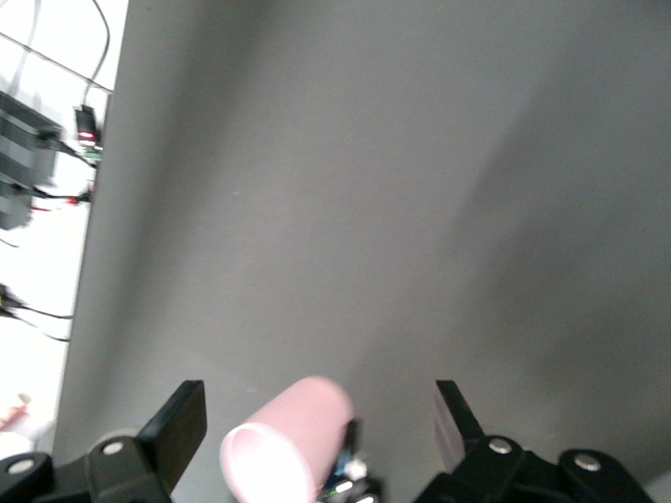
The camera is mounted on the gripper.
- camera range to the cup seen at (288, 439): 0.265 m.
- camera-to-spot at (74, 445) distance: 1.068 m.
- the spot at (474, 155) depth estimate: 0.575 m.
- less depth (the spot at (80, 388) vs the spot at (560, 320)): The spot at (560, 320).
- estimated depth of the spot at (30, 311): 0.872 m.
